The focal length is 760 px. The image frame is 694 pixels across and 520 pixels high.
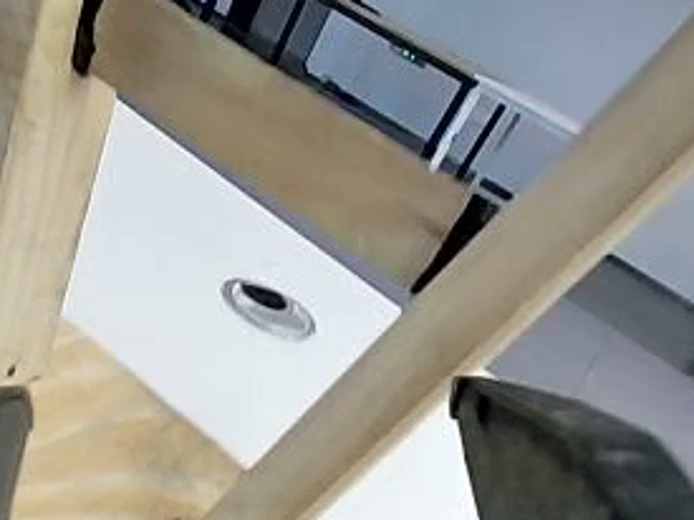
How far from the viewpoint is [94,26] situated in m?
0.183

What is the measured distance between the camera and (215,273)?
38.4 centimetres

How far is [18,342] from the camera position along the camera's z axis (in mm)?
218

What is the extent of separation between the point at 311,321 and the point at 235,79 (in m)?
0.227

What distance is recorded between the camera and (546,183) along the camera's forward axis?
142 mm

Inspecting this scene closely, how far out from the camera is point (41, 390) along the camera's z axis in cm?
23.3

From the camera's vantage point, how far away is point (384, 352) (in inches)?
6.19

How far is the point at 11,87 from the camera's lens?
0.582ft

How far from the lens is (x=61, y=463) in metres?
0.212

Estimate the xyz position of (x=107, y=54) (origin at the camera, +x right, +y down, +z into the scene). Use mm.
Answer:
(-58, -49, 183)

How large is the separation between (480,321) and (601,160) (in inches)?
1.40

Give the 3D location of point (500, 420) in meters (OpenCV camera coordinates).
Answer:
(0.018, 0.019, 0.090)

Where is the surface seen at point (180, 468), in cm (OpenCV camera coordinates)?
(-5.2, 6.6, 23.2)

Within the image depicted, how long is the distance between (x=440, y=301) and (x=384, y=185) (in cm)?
2.9

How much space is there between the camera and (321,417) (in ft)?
0.543
